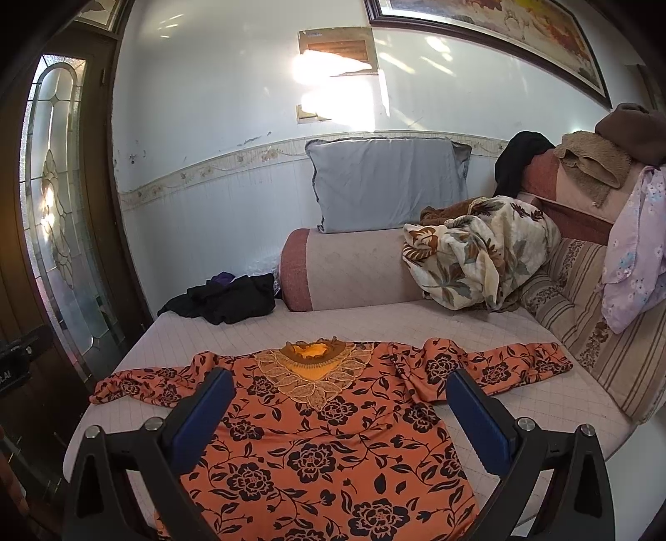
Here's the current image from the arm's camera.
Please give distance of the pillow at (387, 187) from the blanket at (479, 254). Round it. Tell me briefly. The straight-line distance between the pillow at (387, 187) and the blanket at (479, 254) is 40 centimetres.
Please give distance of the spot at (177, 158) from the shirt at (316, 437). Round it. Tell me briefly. The straight-line distance between the spot at (177, 158) and the shirt at (316, 437) is 114 centimetres.
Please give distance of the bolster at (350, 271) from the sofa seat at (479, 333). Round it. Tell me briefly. The straight-line distance between the bolster at (350, 271) and the sofa seat at (479, 333) is 41 centimetres.
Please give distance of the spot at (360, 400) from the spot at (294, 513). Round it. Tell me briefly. The straight-line distance between the spot at (360, 400) and the spot at (294, 513) is 24 centimetres.
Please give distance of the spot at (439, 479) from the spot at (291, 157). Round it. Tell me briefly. The straight-line distance between the spot at (439, 479) and the spot at (291, 157) is 102 centimetres.
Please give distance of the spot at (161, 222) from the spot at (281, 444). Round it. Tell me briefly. The straight-line distance between the spot at (161, 222) and the spot at (281, 444) is 109 centimetres.
